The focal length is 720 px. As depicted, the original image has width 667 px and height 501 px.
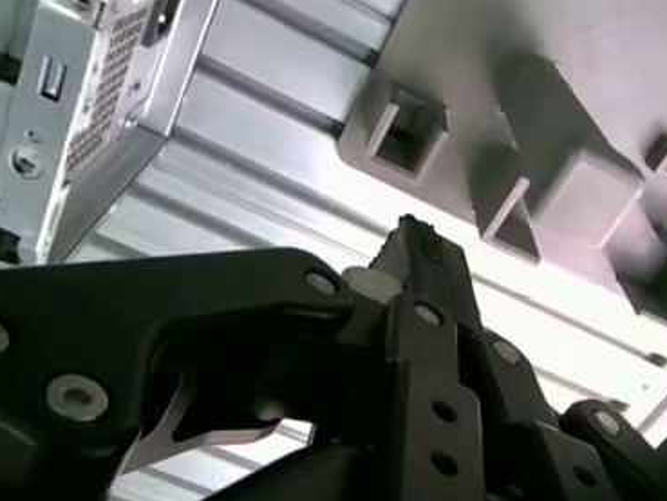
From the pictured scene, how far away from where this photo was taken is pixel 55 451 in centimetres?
6.9

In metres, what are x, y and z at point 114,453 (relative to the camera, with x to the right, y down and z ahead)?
(-0.022, 0.021, 0.073)

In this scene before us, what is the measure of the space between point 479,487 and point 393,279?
6.4 cm

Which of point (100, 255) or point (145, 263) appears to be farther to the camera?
point (100, 255)

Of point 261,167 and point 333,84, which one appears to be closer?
point 333,84

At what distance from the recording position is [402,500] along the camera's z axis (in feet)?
0.242

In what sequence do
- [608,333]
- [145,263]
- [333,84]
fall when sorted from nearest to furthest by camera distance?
[145,263] → [333,84] → [608,333]

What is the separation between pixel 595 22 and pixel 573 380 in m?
0.213

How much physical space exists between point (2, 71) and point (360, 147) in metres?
0.198

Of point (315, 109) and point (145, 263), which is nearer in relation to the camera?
point (145, 263)

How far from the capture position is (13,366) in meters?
0.075

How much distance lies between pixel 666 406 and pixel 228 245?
0.947 ft

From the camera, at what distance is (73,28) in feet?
0.620

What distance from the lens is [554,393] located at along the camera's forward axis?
437mm

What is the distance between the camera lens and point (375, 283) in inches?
5.45

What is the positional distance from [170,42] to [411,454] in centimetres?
30.4

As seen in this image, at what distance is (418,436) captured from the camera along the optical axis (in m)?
0.086

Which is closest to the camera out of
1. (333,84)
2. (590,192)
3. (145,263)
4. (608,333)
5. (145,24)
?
(145,263)

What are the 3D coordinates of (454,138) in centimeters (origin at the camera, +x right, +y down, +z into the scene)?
(6.1, -5.6, 36.2)

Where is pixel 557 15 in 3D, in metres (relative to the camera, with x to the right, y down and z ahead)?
(0.103, -0.107, 0.332)

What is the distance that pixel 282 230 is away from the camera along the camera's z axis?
1.315 ft

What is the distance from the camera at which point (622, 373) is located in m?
0.427

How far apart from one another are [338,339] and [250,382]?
1.5cm
